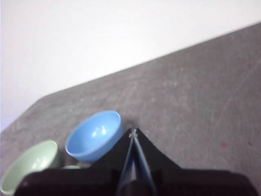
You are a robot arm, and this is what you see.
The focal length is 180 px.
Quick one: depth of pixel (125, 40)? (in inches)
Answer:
29.8
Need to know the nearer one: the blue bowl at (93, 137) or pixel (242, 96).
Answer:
pixel (242, 96)
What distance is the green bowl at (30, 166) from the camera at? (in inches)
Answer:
18.2
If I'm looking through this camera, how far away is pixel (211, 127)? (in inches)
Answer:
13.5
